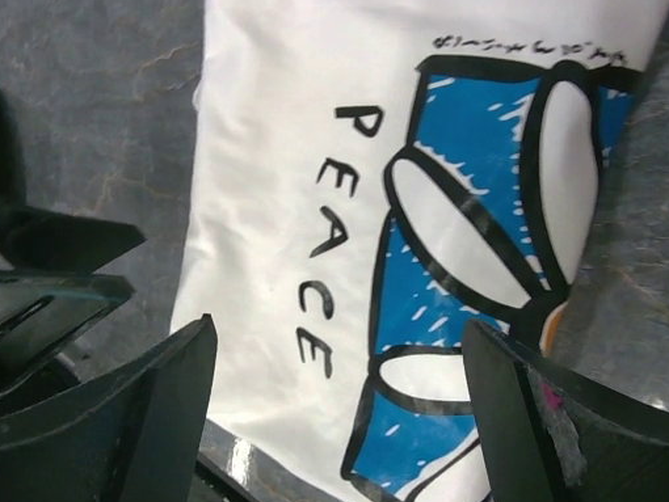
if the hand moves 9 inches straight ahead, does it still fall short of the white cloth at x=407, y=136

no

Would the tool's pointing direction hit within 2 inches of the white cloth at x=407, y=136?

yes

